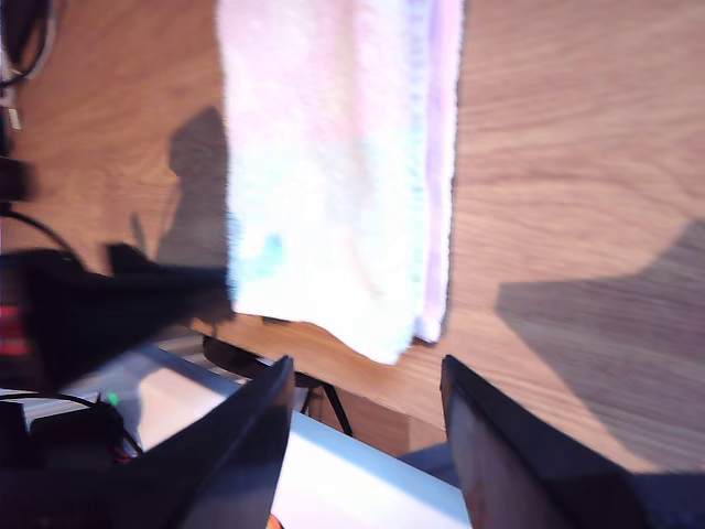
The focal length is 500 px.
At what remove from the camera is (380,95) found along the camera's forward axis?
19.2cm

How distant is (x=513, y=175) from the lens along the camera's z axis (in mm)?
161

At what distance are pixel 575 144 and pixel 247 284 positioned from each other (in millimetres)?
160

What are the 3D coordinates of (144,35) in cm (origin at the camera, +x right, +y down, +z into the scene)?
(-15.6, -16.8, 36.4)

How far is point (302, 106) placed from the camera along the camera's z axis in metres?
0.22

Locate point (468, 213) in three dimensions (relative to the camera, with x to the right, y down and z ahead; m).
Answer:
(0.038, -0.019, 0.174)

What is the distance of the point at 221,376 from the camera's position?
345 mm

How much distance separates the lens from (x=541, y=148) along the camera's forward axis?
15.4 cm

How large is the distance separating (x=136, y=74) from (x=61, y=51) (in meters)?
0.21

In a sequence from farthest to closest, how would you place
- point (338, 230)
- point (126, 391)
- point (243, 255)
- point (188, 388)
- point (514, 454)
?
point (126, 391) > point (188, 388) > point (243, 255) > point (338, 230) > point (514, 454)

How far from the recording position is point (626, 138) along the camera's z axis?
0.447 ft

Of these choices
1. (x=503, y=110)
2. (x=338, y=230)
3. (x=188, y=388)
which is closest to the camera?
(x=503, y=110)

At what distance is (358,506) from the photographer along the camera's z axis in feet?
0.73

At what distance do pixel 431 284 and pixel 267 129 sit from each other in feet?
0.38

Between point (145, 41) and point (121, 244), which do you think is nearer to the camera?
point (121, 244)

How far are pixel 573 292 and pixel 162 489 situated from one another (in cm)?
12.5

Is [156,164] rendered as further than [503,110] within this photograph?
Yes

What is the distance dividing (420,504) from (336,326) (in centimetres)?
7.9

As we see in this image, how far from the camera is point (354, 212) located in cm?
20.4

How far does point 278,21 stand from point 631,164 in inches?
6.58

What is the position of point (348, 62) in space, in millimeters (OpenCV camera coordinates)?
(-5, -83, 203)

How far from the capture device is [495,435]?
0.09 m

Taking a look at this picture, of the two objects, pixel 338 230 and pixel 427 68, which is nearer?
pixel 427 68
